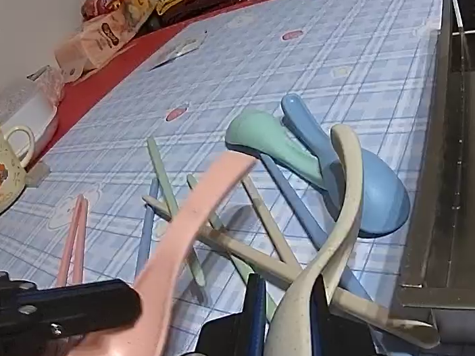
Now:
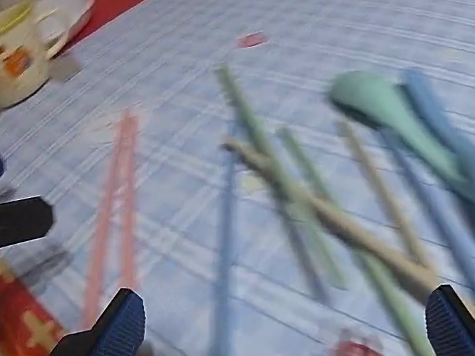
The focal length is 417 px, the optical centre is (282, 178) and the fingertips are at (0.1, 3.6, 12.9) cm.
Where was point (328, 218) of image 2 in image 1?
[209, 239]
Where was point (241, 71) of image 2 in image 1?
[165, 141]
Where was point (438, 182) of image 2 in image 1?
[307, 186]
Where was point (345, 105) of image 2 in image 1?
[234, 144]
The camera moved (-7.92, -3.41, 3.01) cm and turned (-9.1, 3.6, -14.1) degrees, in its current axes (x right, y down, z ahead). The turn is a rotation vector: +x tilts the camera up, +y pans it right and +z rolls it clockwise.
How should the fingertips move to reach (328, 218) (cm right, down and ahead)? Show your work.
In image 1: (209, 239)
Lens distortion: small
Corrected for the turn = (209, 239) rotated by (9.1, -3.6, 14.1) degrees = (178, 150)
Parallax in x = 178 − 328 = -150 px
Pixels from centre = 178 − 282 = -104 px
Depth = (focal length × move right − pixels from centre × move ahead) / parallax = (417 × (-7.92) − (-104) × 3.01) / (-150) = (-3302.64 − (-313.04)) / (-150) = -2989.6 / (-150) = 19.9 cm
Right of the camera = (x − centre x) × depth / focal length = (328 − 282) × 19.9 / 417 = 2.2 cm
Down from the camera = (y − centre y) × depth / focal length = (218 − 178) × 19.9 / 417 = 1.9 cm
From the fingertips = (right, down, depth) − fingertips = (2.2, 1.9, 19.9) − (0.1, 3.6, 12.9) = (2.1, -1.7, 7.0) cm
Is that point where the fingertips would close? no
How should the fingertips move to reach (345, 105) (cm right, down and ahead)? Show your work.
In image 1: (234, 144)
Lens distortion: small
Corrected for the turn = (234, 144) rotated by (9.1, -3.6, 14.1) degrees = (224, 61)
Parallax in x = 224 − 345 = -121 px
Pixels from centre = 224 − 282 = -58 px
Depth = (focal length × move right − pixels from centre × move ahead) / parallax = (417 × (-7.92) − (-58) × 3.01) / (-121) = (-3302.64 − (-174.58)) / (-121) = -3128.06 / (-121) = 25.9 cm
Right of the camera = (x − centre x) × depth / focal length = (345 − 282) × 25.9 / 417 = 3.9 cm
Down from the camera = (y − centre y) × depth / focal length = (105 − 178) × 25.9 / 417 = -4.5 cm
From the fingertips = (right, down, depth) − fingertips = (3.9, -4.5, 25.9) − (0.1, 3.6, 12.9) = (3.8, -8.1, 13.0) cm
Is that point where the fingertips would close? no
